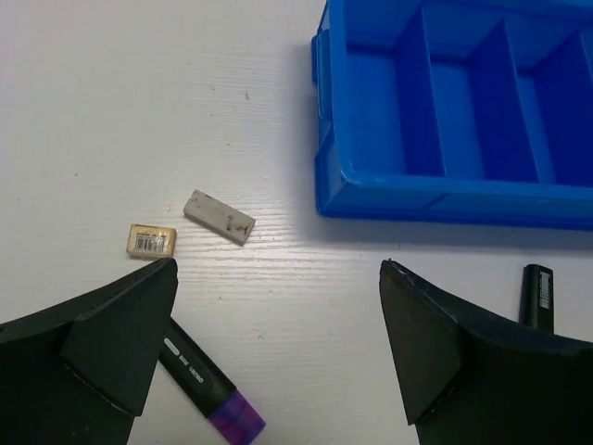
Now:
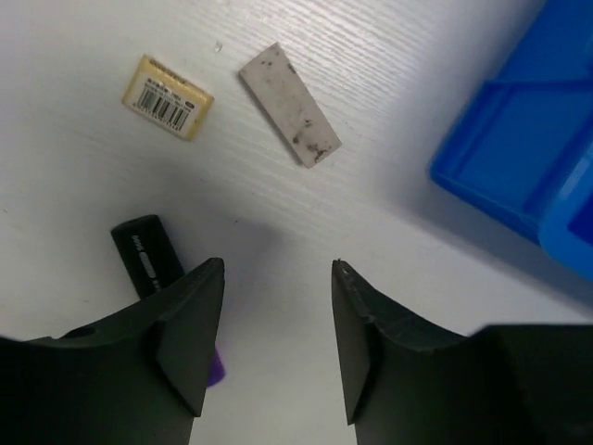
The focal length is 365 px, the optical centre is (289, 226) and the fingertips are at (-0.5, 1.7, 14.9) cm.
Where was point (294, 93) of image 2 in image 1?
[215, 206]
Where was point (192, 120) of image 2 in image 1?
[167, 243]
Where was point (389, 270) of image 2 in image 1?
[341, 284]
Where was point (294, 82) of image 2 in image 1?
[212, 201]
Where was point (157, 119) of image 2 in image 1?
[147, 251]
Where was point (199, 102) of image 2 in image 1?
[168, 232]
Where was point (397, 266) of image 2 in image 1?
[344, 279]
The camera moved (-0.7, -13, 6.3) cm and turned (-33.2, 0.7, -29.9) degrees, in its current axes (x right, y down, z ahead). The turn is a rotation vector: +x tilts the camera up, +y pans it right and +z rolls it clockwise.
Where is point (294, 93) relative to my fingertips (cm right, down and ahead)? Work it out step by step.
Same point in image 1: (215, 206)
Lens distortion: small
Corrected for the turn = (215, 206) rotated by (33.2, -0.7, 29.9) degrees = (281, -82)
Parallax in y = -82 - 93 = -175 px
Pixels from centre = -82 - 226 = -308 px
Depth = (focal length * move down - pixels from centre * move ahead) / parallax = (365 * (-13) - (-308) * 6.3) / (-175) = (-4745 - (-1940.4)) / (-175) = -2804.6 / (-175) = 16.0 cm
Right of the camera = (x - centre x) * depth / focal length = (294 - 289) * 16.0 / 365 = 0.2 cm
Down from the camera = (y - centre y) * depth / focal length = (93 - 226) * 16.0 / 365 = -5.8 cm
Offset = (right, down, depth) - fingertips = (0.2, -5.8, 16.0) - (-0.5, 1.7, 14.9) = (0.7, -7.5, 1.1) cm
Between the fingers? no
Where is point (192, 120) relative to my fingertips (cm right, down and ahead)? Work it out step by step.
Same point in image 1: (167, 243)
Lens distortion: small
Corrected for the turn = (167, 243) rotated by (33.2, -0.7, 29.9) degrees = (208, -65)
Parallax in y = -65 - 120 = -185 px
Pixels from centre = -65 - 226 = -291 px
Depth = (focal length * move down - pixels from centre * move ahead) / parallax = (365 * (-13) - (-291) * 6.3) / (-185) = (-4745 - (-1833.3)) / (-185) = -2911.7 / (-185) = 15.7 cm
Right of the camera = (x - centre x) * depth / focal length = (192 - 289) * 15.7 / 365 = -4.2 cm
Down from the camera = (y - centre y) * depth / focal length = (120 - 226) * 15.7 / 365 = -4.6 cm
Offset = (right, down, depth) - fingertips = (-4.2, -4.6, 15.7) - (-0.5, 1.7, 14.9) = (-3.7, -6.3, 0.8) cm
Between the fingers? no
